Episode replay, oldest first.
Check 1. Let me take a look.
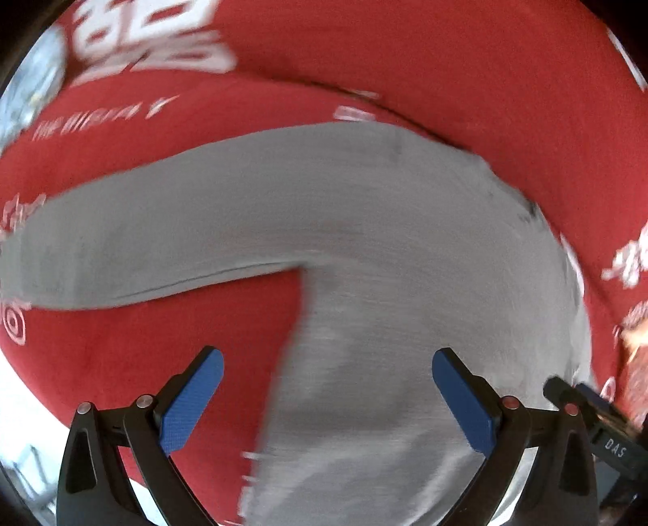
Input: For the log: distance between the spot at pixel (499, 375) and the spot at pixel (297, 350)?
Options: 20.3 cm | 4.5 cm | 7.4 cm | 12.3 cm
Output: 20.3 cm
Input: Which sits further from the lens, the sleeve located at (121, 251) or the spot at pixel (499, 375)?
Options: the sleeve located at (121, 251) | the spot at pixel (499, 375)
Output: the spot at pixel (499, 375)
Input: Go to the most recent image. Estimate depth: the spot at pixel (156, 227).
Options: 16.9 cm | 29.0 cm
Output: 16.9 cm
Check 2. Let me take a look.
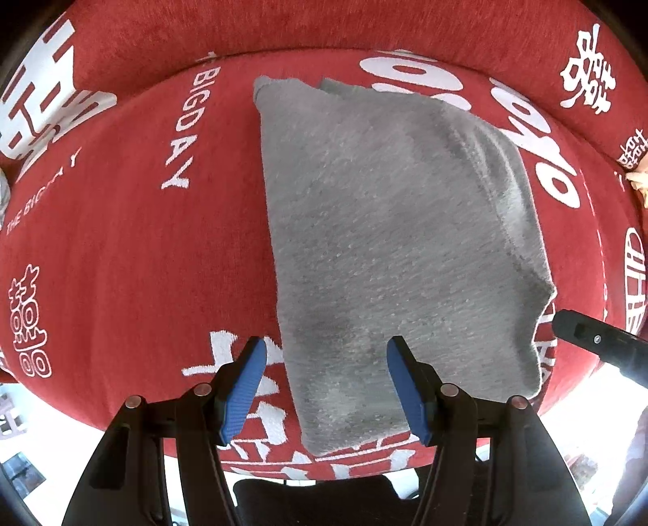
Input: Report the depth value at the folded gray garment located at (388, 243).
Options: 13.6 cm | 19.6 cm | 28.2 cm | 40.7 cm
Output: 13.6 cm
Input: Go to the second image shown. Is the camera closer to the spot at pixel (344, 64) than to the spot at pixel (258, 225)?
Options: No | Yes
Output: No
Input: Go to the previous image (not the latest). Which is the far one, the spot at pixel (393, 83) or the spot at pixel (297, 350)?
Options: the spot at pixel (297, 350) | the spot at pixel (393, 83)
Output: the spot at pixel (393, 83)
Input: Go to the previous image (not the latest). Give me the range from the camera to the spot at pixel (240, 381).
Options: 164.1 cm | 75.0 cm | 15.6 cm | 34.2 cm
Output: 15.6 cm
